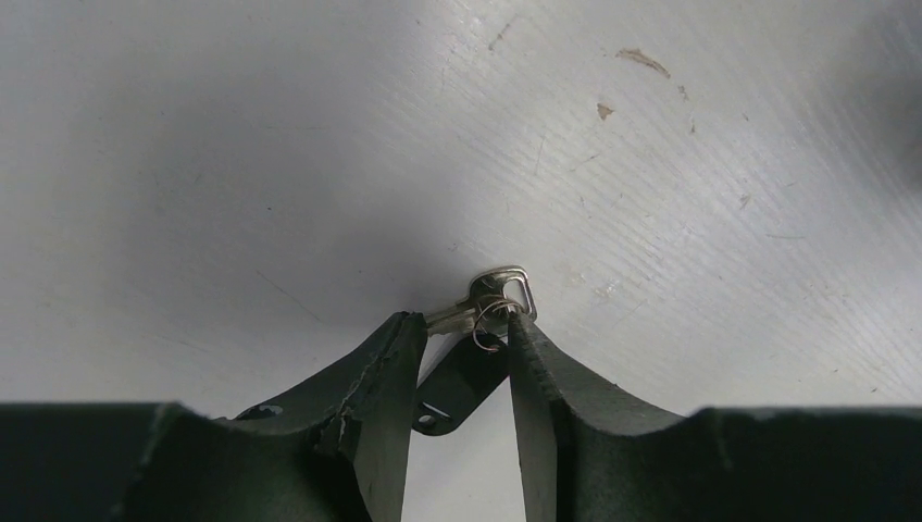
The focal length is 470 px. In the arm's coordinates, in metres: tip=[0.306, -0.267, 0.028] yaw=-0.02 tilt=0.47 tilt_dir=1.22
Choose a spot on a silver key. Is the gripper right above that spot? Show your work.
Silver key: pixel (456, 320)
Going straight down, the gripper lands at: (459, 314)
Gap right in the image ≈ -0.001 m
Gap up in the image ≈ -0.002 m
Image right, in the arm's axes = (cos(yaw), sin(yaw)) = (cos(-0.02), sin(-0.02)) = (1.000, -0.020)
Image up, in the arm's axes = (-sin(yaw), cos(yaw)) = (0.020, 1.000)
Move = gap right * image right + gap up * image up = -0.001 * (1.000, -0.020) + (-0.002) * (0.020, 1.000) = (-0.001, -0.002) m
New position = tip + move = (0.306, -0.267) + (-0.001, -0.002) = (0.305, -0.269) m
Length of the move = sqrt((-0.001)^2 + (-0.002)^2) = 0.002 m
Lined up (within 0.02 m)? 0.002 < 0.02, so yes
